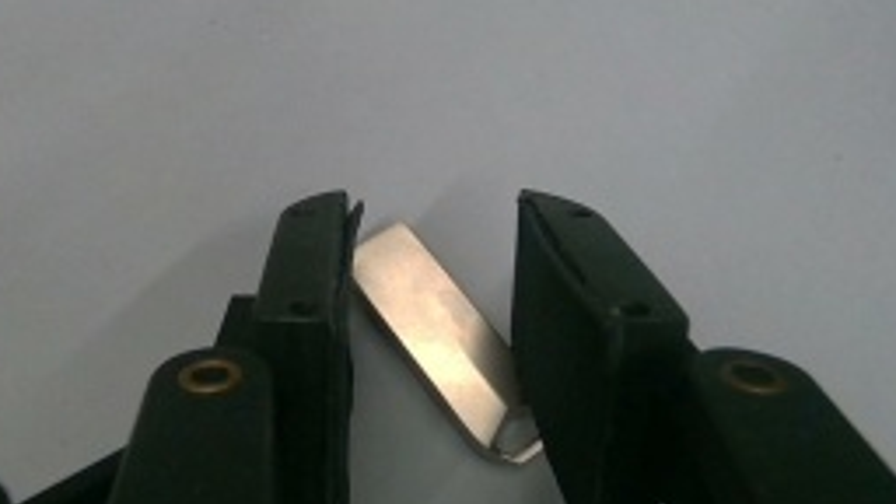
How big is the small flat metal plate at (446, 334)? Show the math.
Physical size ~ 3.9 cm
Edges: (367, 238), (536, 452)
Size in pixels = sqrt((536 - 367)**2 + (452 - 238)**2) = 273 px
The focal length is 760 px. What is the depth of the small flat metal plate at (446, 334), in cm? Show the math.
Depth = focal length * physical size / size in pixels = 760 * 3.9 / 273 = 10.9 cm
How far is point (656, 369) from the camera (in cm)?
7.0
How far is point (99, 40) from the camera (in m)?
0.135
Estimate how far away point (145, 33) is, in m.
0.136
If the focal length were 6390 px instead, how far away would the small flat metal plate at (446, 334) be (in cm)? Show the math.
Depth = focal length * physical size / size in pixels = 6390 * 3.9 / 273 = 91.3 cm
